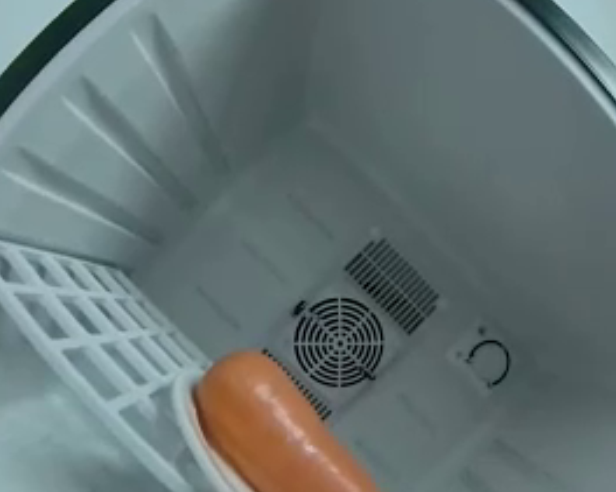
the plate near (192,432) depth from viewpoint - 12.5 cm
point (547,271) observed depth - 22.7 cm
point (449,343) range from camera - 31.3 cm
depth reading for point (101,234) - 22.5 cm
nearer the camera, point (152,378) or point (484,222) - point (152,378)
